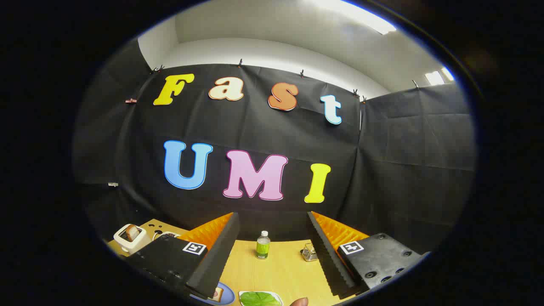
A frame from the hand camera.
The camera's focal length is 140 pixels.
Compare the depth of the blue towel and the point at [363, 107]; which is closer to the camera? no blue towel visible
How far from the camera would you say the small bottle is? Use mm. about 508 millimetres
